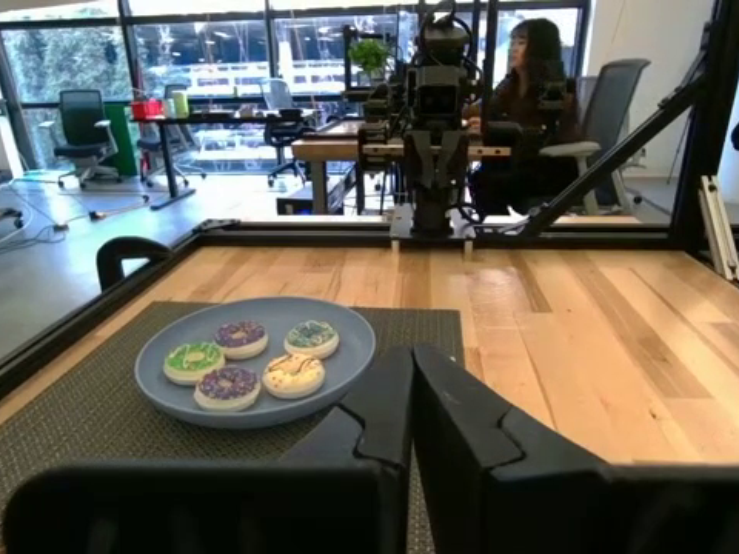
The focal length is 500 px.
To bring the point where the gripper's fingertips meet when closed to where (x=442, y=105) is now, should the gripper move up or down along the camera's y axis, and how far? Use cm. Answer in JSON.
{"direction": "up", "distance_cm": 21.6}

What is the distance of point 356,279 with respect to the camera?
2.109 ft

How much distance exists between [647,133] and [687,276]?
0.645 feet

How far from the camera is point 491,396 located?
0.079m

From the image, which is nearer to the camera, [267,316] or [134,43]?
[267,316]

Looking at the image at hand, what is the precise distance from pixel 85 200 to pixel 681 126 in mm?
4585

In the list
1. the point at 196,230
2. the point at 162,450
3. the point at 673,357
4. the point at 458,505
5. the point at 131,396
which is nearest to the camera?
the point at 458,505

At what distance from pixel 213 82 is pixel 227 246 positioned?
11.874 ft

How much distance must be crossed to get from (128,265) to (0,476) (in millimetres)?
413

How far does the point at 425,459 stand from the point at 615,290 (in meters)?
0.580

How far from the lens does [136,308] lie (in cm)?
57.1

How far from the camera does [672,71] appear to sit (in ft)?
11.699

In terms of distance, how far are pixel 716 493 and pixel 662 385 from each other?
0.439m

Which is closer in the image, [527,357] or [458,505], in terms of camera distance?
[458,505]

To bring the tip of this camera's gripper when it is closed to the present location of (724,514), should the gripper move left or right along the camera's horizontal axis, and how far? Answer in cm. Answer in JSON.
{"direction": "right", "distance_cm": 1.6}

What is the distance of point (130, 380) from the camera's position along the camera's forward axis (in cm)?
42.4

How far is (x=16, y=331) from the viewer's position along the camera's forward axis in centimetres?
226.5

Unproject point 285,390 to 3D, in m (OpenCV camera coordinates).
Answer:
(-0.064, 0.086, 0.379)

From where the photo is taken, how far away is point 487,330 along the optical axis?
1.665 feet

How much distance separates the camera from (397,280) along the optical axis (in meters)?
0.634

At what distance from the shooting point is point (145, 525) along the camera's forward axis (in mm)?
35

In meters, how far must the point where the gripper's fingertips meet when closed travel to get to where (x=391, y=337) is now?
0.385

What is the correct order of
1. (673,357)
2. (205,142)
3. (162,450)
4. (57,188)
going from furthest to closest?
(57,188) > (205,142) > (673,357) > (162,450)

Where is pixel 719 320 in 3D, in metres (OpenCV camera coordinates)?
(0.362, 0.045, 0.511)

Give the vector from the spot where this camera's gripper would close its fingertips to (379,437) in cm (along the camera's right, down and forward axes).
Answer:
(-0.9, 0.1, -4.5)

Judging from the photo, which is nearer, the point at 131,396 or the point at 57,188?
the point at 131,396

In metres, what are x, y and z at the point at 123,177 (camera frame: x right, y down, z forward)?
(-2.150, -0.869, 4.346)
